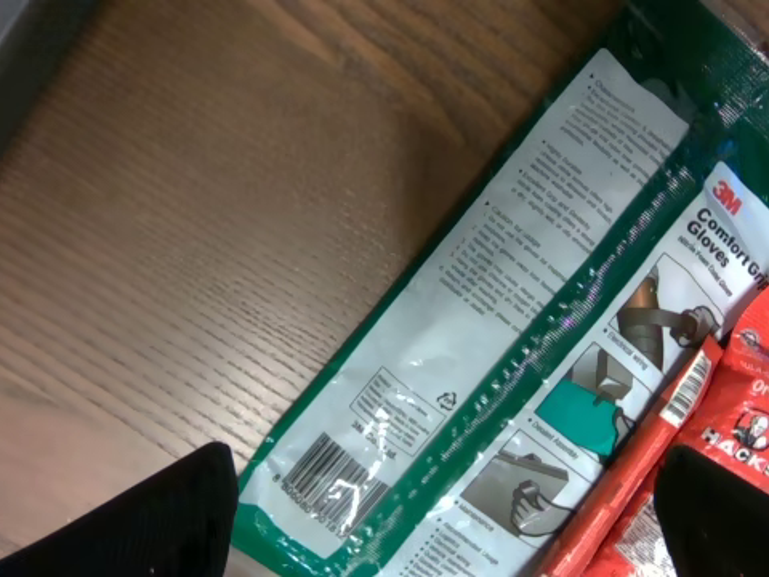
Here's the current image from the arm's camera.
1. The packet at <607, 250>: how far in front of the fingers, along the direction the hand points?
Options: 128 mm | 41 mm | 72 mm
128 mm
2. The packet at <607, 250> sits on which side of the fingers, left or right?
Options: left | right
right
